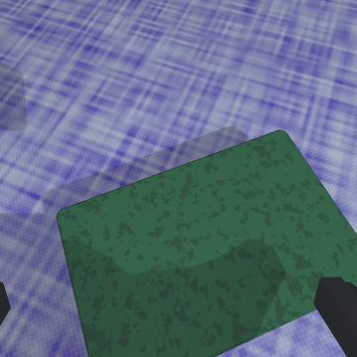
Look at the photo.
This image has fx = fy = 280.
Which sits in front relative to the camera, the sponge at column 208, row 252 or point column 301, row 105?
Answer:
the sponge at column 208, row 252
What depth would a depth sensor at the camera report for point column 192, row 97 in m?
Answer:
0.179 meters
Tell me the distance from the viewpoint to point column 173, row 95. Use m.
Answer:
0.180 meters
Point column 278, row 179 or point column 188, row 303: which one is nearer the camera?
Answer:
point column 188, row 303
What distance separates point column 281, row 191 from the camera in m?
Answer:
0.124 meters
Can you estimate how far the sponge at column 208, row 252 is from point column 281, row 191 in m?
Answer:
0.043 meters
